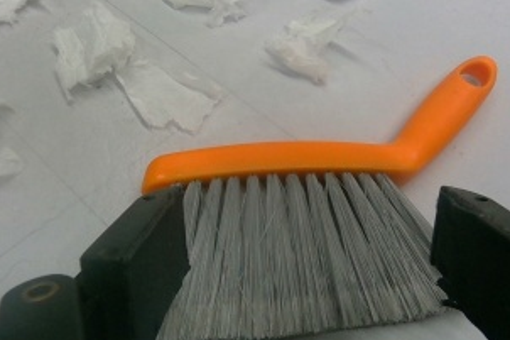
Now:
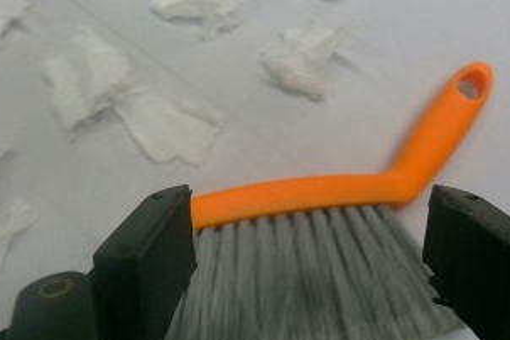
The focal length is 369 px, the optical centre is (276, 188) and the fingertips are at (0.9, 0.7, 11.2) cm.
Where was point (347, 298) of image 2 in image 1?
[339, 263]
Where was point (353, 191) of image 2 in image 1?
[351, 159]
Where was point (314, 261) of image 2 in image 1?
[306, 223]
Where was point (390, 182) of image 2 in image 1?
[391, 153]
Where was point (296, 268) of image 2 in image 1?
[286, 228]
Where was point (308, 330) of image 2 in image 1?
[295, 292]
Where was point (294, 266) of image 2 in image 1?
[284, 226]
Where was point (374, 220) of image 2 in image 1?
[372, 189]
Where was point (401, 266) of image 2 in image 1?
[401, 238]
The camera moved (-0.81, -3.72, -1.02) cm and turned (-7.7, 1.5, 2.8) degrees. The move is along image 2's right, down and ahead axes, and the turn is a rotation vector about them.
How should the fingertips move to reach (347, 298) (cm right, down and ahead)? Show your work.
In image 1: (339, 263)
Lens distortion: small
Corrected for the turn = (339, 263) rotated by (7.7, -1.5, -2.8) degrees = (330, 209)
Shift in y = 209 - 298 = -89 px
Pixels from centre = 209 - 188 = 21 px
Depth = (focal length * move down - pixels from centre * move ahead) / shift = (369 * (-3.72) - 21 * (-1.02)) / (-89) = (-1372.68 - (-21.42)) / (-89) = -1351.26 / (-89) = 15.2 cm
Right of the camera = (x - centre x) * depth / focal length = (347 - 276) * 15.2 / 369 = 2.9 cm
Down from the camera = (y - centre y) * depth / focal length = (298 - 188) * 15.2 / 369 = 4.5 cm
Offset = (right, down, depth) - fingertips = (2.9, 4.5, 15.2) - (0.9, 0.7, 11.2) = (2.0, 3.8, 4.0) cm
Is that point where the fingertips would close? no
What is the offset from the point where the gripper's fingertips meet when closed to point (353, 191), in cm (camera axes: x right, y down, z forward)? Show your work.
In image 1: (351, 159)
Lens distortion: small
Corrected for the turn = (351, 159) rotated by (7.7, -1.5, -2.8) degrees = (340, 105)
Shift in y = 105 - 191 = -86 px
Pixels from centre = 105 - 188 = -83 px
Depth = (focal length * move down - pixels from centre * move ahead) / shift = (369 * (-3.72) - (-83) * (-1.02)) / (-86) = (-1372.68 - 84.66) / (-86) = -1457.34 / (-86) = 16.9 cm
Right of the camera = (x - centre x) * depth / focal length = (353 - 276) * 16.9 / 369 = 3.5 cm
Down from the camera = (y - centre y) * depth / focal length = (191 - 188) * 16.9 / 369 = 0.1 cm
Offset = (right, down, depth) - fingertips = (3.5, 0.1, 16.9) - (0.9, 0.7, 11.2) = (2.6, -0.6, 5.7) cm
Is that point where the fingertips would close? no
